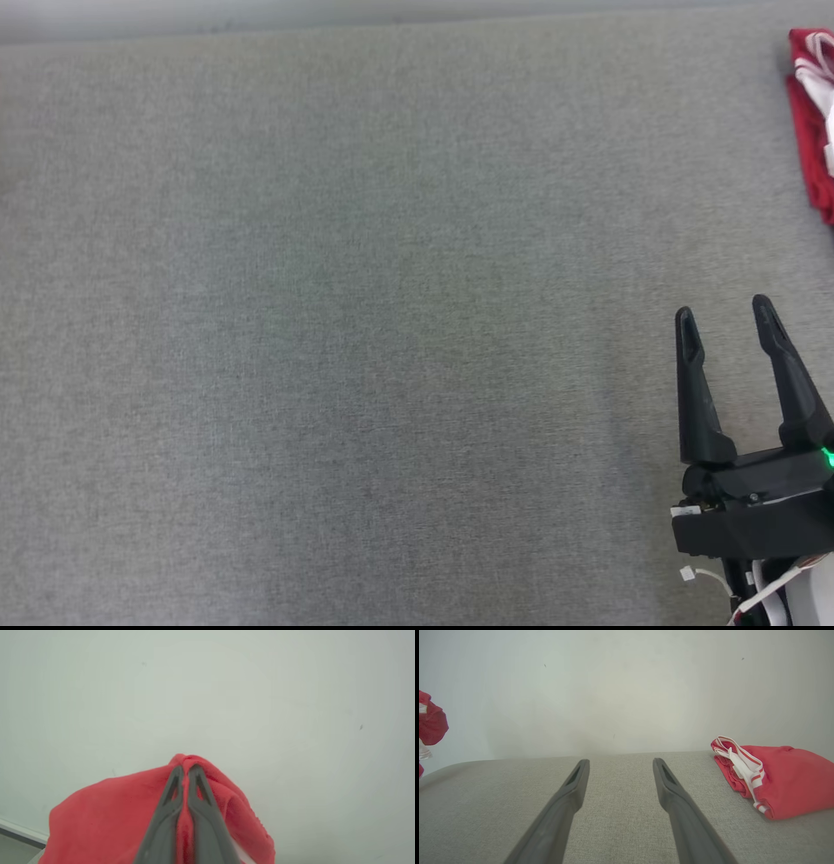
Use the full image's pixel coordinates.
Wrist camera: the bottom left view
What depth would a depth sensor at the camera report for the point at (x=181, y=743)? Roughly is fine. Tell me briefly. -> Estimated at 0.39 m.
How far is the point at (x=75, y=667) from the point at (x=202, y=706)? Roughly is fine. Answer in a sentence. -> The distance is about 0.23 m.
Camera distance of the point at (x=342, y=712)? Roughly is fine. Tell me briefly. -> Looks like 0.36 m.
Distance, the point at (x=362, y=799) to the point at (x=342, y=712)? Roughly is fine. Tell me briefly. -> Close to 0.17 m.
What distance separates the point at (x=409, y=686) from the camera? Roughly is fine. Tell me briefly. -> Roughly 0.35 m.
